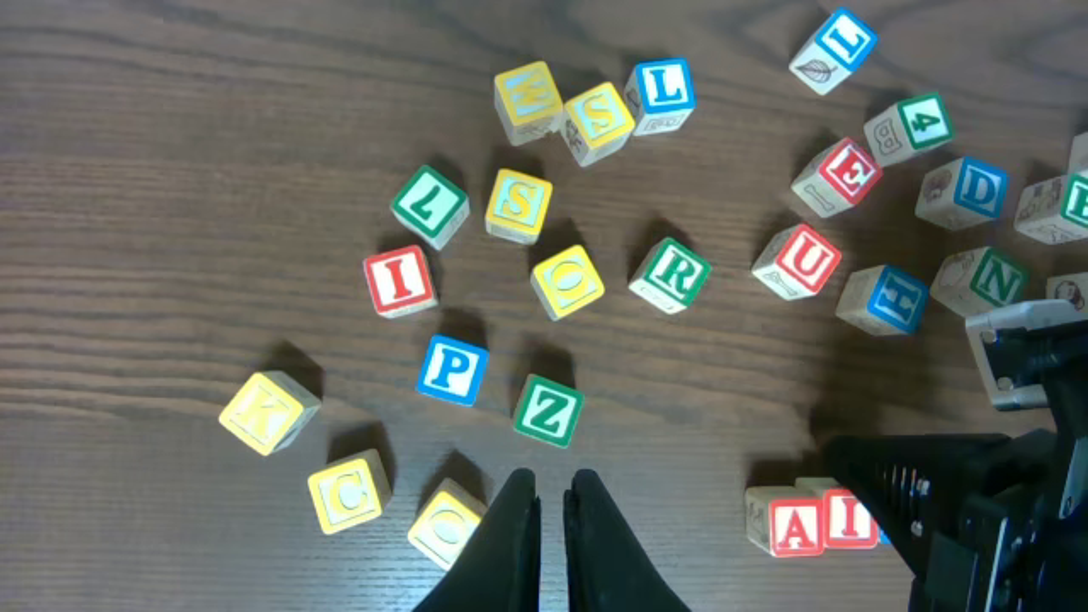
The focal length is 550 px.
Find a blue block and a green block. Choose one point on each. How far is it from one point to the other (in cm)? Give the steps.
Blue block: at (454, 364), depth ≈ 28.0 cm
Green block: at (549, 405), depth ≈ 28.3 cm
Difference in the image plane ≈ 5.3 cm
Depth difference = 28.3 - 28.0 = 0.3 cm
Distance = √(difference in the image plane² + depth difference²) = √(5.3² + 0.3²) = 5.3 cm
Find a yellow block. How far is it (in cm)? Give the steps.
Pixel: (451, 515)
Edge pixels: (427, 552), (466, 493)
Size in the image = √((466 - 427)² + (552 - 493)²) = 71 px
True size ≈ 3.3 cm
Distance = focal length · true size / size in the image = 550 · 3.3 / 71 = 25.6 cm
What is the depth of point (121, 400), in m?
0.291
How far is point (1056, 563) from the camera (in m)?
0.198
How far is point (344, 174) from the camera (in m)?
0.315
